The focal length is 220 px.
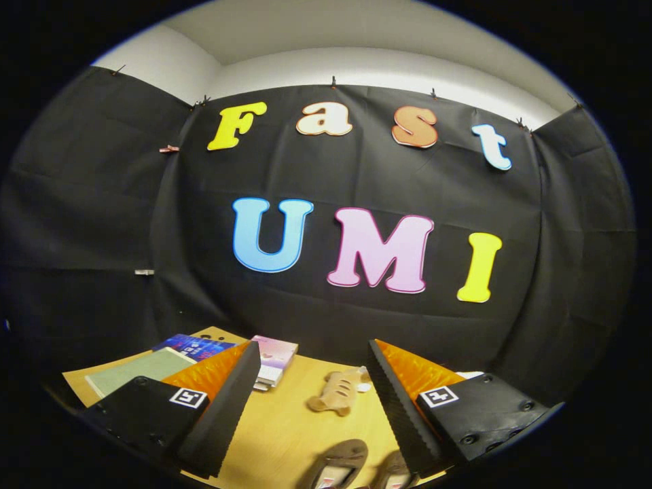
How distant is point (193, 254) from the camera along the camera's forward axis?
92.6 centimetres

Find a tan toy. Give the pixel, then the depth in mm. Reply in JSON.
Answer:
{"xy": [336, 394], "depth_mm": 443}

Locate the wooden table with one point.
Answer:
[285, 428]

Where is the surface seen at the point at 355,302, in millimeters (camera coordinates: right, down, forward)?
(109, 243, 787)

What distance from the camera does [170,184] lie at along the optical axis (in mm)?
965

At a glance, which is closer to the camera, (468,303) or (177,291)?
(468,303)

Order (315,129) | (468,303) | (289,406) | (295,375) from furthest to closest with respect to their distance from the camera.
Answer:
1. (315,129)
2. (468,303)
3. (295,375)
4. (289,406)

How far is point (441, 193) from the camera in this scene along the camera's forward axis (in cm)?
75.2

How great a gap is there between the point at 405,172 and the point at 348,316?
2.187 feet

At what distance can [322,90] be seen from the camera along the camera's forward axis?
0.871 m

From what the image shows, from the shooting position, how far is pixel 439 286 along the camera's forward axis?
29.08 inches

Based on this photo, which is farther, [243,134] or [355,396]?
[243,134]

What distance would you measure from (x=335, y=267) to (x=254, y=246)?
0.340 m

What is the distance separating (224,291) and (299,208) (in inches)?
20.50

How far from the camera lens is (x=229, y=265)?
0.884m

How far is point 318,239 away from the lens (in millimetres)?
821

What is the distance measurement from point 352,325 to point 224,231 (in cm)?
69.0

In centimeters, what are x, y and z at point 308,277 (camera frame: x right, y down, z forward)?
(-6.4, 14.1, 82.0)

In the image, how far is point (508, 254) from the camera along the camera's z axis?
69.0cm
